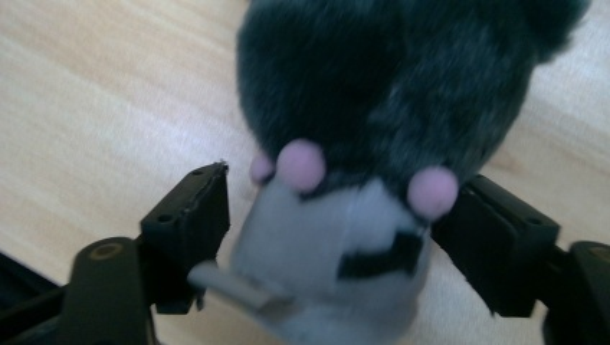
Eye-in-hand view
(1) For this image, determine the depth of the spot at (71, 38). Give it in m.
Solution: 0.121 m
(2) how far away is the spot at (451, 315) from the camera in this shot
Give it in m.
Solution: 0.115 m
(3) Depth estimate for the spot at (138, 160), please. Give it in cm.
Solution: 12.5 cm
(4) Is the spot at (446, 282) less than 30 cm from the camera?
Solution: Yes
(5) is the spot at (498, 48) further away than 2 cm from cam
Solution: Yes
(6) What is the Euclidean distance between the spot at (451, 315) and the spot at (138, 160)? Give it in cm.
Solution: 13.4 cm
